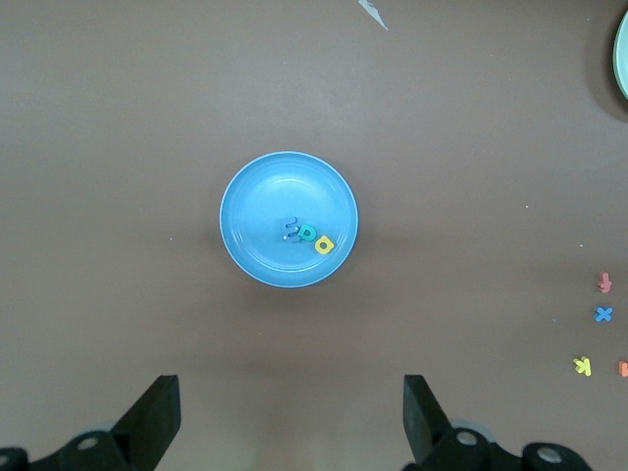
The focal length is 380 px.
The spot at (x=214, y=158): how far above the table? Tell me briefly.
The spot at (x=214, y=158) is 0.0 in above the table.
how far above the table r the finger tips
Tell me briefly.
The fingertips are 16.3 in off the table.
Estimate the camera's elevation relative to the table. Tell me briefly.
The camera is 22.1 in above the table.
